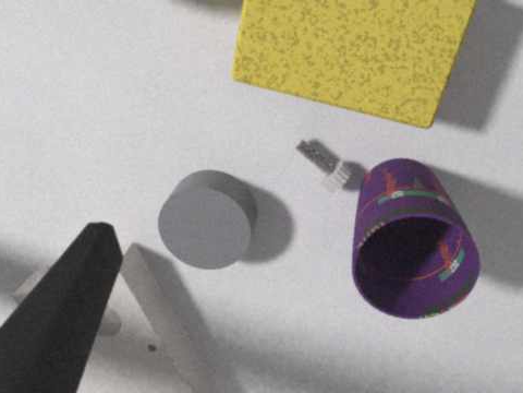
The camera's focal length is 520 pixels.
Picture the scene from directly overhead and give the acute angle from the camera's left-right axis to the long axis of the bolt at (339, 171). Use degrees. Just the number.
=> 40
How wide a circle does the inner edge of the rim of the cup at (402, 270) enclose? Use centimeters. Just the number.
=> 6
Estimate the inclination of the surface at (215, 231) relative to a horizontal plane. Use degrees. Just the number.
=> 0
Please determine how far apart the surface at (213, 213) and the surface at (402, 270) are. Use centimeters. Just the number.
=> 12
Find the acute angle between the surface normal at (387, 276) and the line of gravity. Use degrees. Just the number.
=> 87
